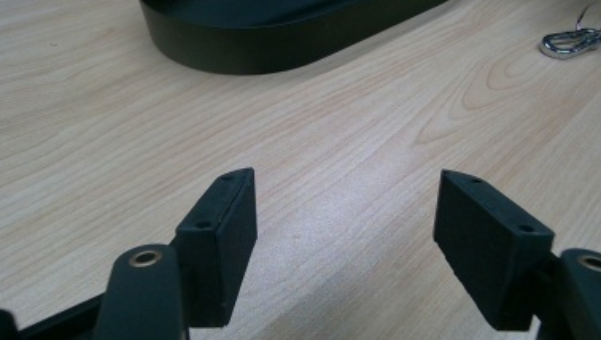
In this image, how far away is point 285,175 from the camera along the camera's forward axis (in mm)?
166

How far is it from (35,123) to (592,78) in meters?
0.337

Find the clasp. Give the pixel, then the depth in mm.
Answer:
(573, 37), 241 mm

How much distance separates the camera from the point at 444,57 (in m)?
0.234

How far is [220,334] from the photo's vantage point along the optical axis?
4.69 inches

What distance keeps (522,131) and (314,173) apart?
120 mm

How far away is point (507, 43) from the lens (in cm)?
24.7

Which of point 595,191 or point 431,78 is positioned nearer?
point 595,191

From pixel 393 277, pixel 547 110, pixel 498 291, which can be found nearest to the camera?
pixel 498 291

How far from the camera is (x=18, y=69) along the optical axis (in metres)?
0.224

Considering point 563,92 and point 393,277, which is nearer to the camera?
point 393,277

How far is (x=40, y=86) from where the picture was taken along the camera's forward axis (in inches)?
8.35

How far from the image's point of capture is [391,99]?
8.02 inches

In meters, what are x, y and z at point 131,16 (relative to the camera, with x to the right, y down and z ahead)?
(-0.130, -0.118, 0.271)

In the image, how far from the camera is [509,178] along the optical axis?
0.163 m

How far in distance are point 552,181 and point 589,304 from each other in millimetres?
136

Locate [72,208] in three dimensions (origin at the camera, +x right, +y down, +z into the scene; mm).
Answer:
(-100, 17, 154)

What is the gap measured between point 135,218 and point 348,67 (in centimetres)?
15.5
